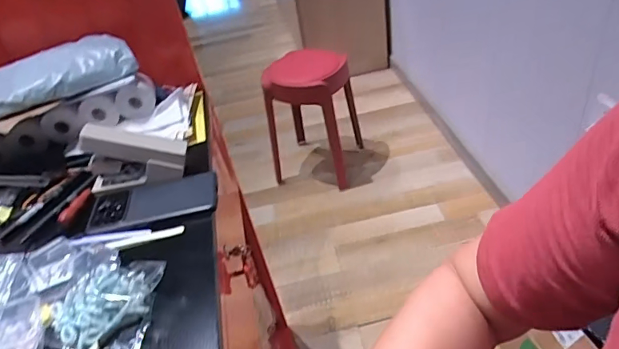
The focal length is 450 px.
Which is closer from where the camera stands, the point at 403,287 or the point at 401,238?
the point at 403,287

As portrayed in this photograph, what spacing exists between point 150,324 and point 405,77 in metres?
1.821

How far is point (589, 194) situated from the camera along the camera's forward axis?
248 mm

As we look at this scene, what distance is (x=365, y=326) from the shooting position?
3.976ft

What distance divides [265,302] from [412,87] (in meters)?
1.295

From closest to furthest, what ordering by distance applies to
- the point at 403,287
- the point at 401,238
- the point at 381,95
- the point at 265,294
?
the point at 265,294, the point at 403,287, the point at 401,238, the point at 381,95

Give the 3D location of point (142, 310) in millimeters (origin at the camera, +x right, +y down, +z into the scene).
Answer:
(-161, 132, 434)

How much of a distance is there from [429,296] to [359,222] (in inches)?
44.45

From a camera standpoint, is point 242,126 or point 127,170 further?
point 242,126

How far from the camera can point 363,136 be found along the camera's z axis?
1774mm

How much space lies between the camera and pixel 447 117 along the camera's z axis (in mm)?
1636

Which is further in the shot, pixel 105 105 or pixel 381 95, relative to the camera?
pixel 381 95

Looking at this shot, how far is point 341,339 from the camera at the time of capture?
1.199 metres

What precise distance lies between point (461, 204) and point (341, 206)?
39.7 cm

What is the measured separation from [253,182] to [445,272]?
1493mm

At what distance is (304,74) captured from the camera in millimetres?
1404

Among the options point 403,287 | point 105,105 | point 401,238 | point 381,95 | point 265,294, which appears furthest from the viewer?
point 381,95

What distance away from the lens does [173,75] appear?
0.823m

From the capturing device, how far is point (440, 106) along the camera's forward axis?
5.463ft

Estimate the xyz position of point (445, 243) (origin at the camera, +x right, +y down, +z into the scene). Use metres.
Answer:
(0.414, 0.211, 1.372)

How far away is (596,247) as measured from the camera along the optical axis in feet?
0.828

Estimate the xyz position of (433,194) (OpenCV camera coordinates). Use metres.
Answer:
(0.420, 0.069, 1.517)

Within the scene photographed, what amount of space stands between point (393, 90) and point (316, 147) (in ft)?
1.543
